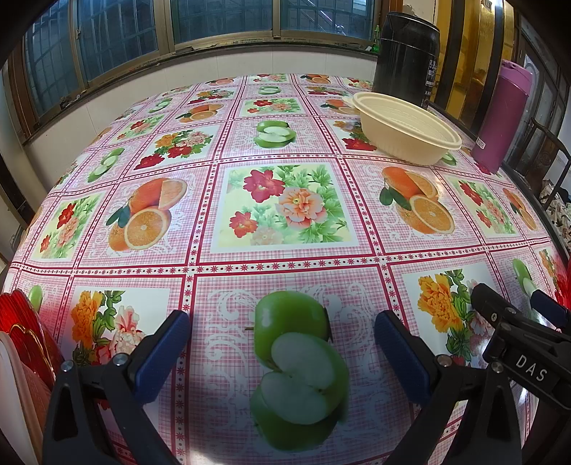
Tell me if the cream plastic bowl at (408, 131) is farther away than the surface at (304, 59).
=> no
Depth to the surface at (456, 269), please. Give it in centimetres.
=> 13.1 centimetres
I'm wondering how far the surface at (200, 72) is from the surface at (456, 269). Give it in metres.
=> 0.683 metres
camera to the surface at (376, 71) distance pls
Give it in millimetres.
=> 400 millimetres
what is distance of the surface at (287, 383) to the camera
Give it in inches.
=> 3.5 inches
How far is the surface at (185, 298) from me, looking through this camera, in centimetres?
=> 11.7 centimetres
